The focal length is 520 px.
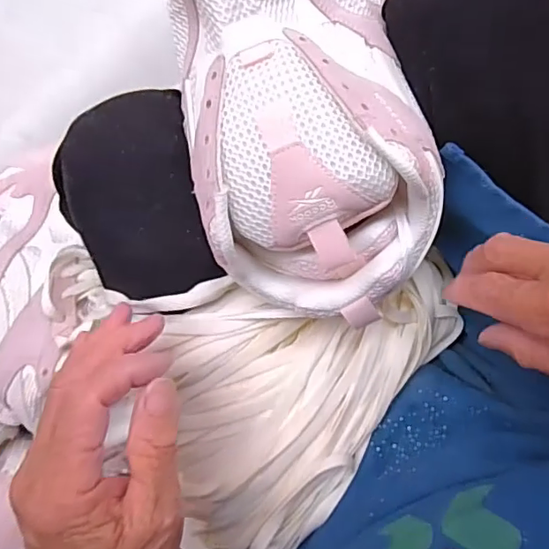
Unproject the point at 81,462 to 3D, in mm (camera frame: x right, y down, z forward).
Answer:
(-75, 73, 237)

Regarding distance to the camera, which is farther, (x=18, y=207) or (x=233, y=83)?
(x=18, y=207)

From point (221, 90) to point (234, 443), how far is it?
0.647 ft

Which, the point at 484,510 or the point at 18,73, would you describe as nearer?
the point at 484,510

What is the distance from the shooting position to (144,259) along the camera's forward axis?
31.4 centimetres

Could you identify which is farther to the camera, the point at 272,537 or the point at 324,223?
the point at 272,537

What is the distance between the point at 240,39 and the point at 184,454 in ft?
0.76

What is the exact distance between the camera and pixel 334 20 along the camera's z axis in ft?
0.85

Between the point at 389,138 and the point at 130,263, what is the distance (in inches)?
6.79

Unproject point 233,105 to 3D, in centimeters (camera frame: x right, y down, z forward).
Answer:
(-1.9, -8.1, 24.3)

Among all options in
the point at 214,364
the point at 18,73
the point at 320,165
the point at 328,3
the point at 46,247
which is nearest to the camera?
the point at 320,165

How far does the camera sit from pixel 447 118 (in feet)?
0.87

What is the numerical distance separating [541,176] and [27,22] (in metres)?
0.82

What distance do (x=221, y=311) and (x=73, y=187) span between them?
11.4 centimetres

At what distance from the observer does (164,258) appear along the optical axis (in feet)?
1.01

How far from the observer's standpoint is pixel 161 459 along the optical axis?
9.75 inches

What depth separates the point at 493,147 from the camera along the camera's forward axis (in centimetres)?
25.6

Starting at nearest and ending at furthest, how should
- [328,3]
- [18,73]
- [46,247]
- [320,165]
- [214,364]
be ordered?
1. [320,165]
2. [328,3]
3. [214,364]
4. [46,247]
5. [18,73]

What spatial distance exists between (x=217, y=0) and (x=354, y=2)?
78 mm

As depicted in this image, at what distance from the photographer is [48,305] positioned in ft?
1.26

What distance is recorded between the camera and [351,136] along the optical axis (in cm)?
22.9

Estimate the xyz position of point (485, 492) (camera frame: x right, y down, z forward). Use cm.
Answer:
(9.9, 9.9, 24.9)

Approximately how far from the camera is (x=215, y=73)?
24.9 centimetres
